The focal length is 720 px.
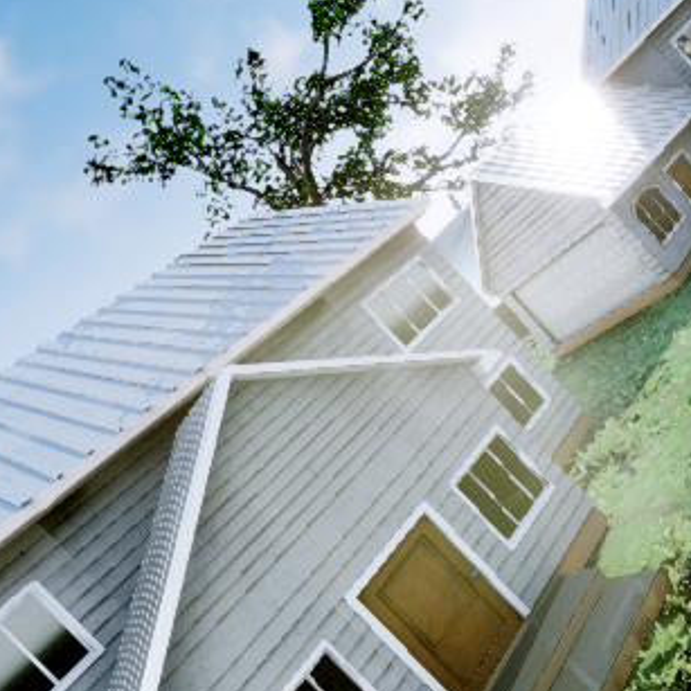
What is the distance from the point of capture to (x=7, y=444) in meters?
13.1

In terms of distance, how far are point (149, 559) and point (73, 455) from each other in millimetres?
2030

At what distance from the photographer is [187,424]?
36.6ft

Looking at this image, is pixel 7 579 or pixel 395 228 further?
pixel 395 228

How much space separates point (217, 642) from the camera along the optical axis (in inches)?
345

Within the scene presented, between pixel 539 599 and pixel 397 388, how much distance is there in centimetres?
371

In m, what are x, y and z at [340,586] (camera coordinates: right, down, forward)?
(0.01, 3.03, 9.45)

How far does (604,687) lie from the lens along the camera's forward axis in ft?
26.3

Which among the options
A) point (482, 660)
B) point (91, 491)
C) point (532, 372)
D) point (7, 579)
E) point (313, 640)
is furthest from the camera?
point (532, 372)

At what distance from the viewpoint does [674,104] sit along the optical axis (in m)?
22.4

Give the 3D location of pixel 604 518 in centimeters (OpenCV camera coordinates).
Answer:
(421, 281, 1127)

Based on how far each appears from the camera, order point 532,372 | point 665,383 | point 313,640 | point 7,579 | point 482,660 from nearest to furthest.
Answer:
point 313,640, point 482,660, point 7,579, point 665,383, point 532,372

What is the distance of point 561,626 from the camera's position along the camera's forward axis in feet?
30.7

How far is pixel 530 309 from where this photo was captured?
939 inches

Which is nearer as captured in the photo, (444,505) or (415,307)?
(444,505)

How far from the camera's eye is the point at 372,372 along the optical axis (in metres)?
10.7

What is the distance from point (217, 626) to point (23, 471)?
4651mm

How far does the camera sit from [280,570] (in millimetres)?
9285

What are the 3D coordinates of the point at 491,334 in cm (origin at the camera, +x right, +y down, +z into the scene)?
(327, -26, 1560)

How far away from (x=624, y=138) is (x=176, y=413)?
1614 cm

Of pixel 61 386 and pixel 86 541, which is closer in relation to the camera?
pixel 86 541

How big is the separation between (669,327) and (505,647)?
10.4 m

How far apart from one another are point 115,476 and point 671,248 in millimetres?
15613
